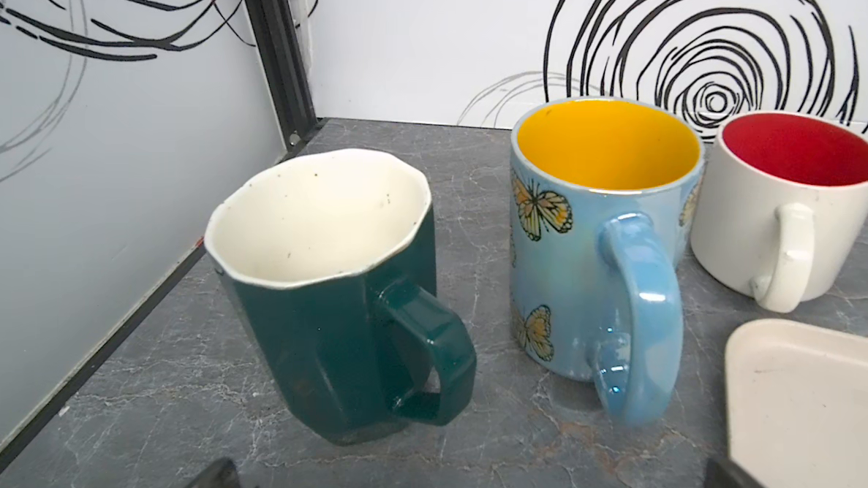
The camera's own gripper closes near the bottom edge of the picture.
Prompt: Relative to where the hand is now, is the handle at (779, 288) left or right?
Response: right

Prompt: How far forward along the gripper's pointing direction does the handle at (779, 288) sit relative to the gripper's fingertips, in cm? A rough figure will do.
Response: about 14cm

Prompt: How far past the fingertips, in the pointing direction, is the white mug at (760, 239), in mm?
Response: about 170mm

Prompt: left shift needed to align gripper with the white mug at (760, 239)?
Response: no

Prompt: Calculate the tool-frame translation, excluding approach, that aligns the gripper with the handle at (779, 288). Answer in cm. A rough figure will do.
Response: right 16cm and down 6cm

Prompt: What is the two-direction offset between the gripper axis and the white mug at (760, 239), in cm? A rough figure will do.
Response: right 16cm and down 5cm

